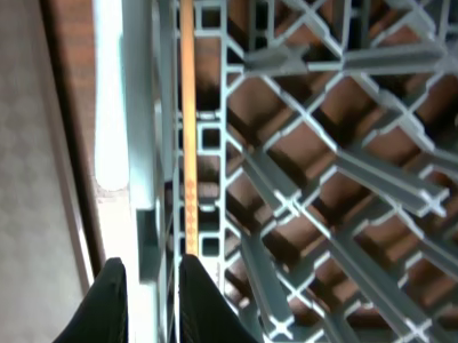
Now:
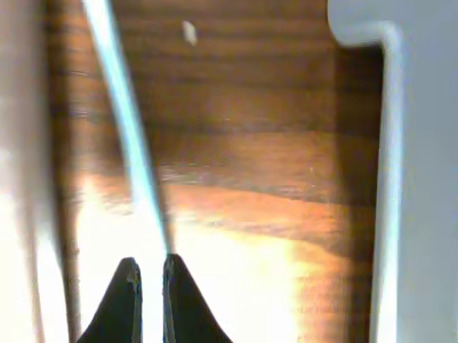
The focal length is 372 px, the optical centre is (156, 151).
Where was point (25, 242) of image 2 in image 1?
[37, 68]
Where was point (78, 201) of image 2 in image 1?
[64, 42]
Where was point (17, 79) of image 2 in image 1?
out of view
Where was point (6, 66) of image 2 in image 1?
out of view
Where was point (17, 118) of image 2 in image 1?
out of view
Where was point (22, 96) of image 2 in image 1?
out of view
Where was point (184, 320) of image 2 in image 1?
on the gripper
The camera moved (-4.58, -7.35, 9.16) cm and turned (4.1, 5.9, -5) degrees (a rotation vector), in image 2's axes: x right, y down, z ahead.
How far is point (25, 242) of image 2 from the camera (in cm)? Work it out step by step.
Match in image 1: (37, 68)
Lens distortion: small
Corrected for the turn = (37, 68) rotated by (-4.1, -5.9, 5) degrees = (2, 81)
Shift in y = 81 - 242 = -161 px
Pixels from centre = 81 - 151 = -70 px
Depth = (focal length * move down - pixels from centre * move ahead) / shift = (372 * (-7.35) - (-70) * 9.16) / (-161) = (-2734.2 - (-641.2)) / (-161) = -2093 / (-161) = 13.0 cm
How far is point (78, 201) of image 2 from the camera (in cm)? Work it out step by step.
Match in image 1: (64, 42)
Lens distortion: small
Corrected for the turn = (64, 42) rotated by (-4.1, -5.9, 5) degrees = (33, 58)
Shift in y = 58 - 201 = -143 px
Pixels from centre = 58 - 151 = -93 px
Depth = (focal length * move down - pixels from centre * move ahead) / shift = (372 * (-7.35) - (-93) * 9.16) / (-143) = (-2734.2 - (-851.88)) / (-143) = -1882.32 / (-143) = 13.2 cm
